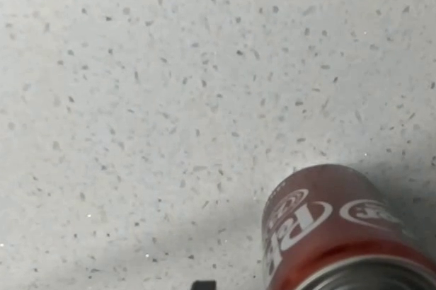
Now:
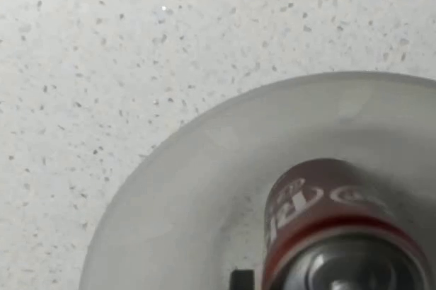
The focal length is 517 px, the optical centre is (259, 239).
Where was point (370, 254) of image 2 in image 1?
moved
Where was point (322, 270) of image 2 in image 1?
moved
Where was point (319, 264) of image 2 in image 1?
moved
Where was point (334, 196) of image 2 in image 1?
moved
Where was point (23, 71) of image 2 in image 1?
out of view
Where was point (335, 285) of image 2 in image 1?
moved
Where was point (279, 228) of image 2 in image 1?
moved
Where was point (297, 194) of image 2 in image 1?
moved
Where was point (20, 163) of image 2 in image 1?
out of view
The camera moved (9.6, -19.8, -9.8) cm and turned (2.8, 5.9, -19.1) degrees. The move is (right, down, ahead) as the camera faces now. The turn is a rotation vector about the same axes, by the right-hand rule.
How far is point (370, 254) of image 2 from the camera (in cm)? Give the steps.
In image 1: it moved, so can't triangulate
Estimated depth ≈ 14.4 cm
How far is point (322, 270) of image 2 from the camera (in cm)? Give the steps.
In image 1: it moved, so can't triangulate
Estimated depth ≈ 14.6 cm
